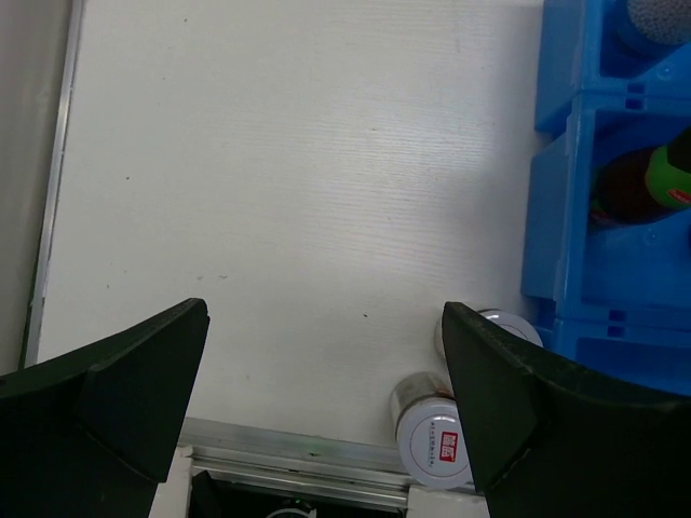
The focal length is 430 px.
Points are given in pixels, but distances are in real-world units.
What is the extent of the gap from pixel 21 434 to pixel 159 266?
0.367 meters

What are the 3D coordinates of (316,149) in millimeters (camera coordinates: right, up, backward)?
(-19, 108, -403)

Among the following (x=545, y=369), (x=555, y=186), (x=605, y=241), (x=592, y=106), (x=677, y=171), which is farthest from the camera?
(x=605, y=241)

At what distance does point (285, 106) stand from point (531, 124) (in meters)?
0.232

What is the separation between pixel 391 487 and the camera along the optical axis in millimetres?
393

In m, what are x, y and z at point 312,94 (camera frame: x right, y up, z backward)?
(-0.024, 0.162, -0.404)

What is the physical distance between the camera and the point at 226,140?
409mm

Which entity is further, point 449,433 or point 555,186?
point 555,186

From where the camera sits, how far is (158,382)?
4.40 inches

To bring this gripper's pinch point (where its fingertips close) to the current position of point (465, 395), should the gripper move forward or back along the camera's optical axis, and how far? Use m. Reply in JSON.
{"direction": "back", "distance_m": 0.029}

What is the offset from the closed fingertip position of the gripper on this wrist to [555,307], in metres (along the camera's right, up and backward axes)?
(0.154, -0.013, -0.138)

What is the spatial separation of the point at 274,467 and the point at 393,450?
116 millimetres

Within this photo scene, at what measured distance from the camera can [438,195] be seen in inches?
15.52

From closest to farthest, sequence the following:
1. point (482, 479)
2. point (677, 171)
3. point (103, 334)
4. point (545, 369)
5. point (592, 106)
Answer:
point (545, 369) < point (482, 479) < point (677, 171) < point (592, 106) < point (103, 334)

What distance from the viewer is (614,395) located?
0.068 meters

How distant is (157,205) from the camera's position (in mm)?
412

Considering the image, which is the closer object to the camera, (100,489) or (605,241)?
(100,489)

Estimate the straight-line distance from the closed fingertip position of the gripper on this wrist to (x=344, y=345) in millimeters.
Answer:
254

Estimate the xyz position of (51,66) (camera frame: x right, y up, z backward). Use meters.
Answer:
(-0.297, 0.204, -0.435)

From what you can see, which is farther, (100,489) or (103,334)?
(103,334)

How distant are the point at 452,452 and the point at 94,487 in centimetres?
26.2

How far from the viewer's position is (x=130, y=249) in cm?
41.2

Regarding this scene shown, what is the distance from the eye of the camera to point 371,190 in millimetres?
398

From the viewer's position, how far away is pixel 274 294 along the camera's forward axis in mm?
402

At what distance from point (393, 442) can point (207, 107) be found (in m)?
0.365

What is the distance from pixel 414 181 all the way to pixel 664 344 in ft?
0.747

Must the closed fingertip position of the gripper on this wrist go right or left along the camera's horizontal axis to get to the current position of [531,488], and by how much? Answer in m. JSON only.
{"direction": "right", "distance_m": 0.042}
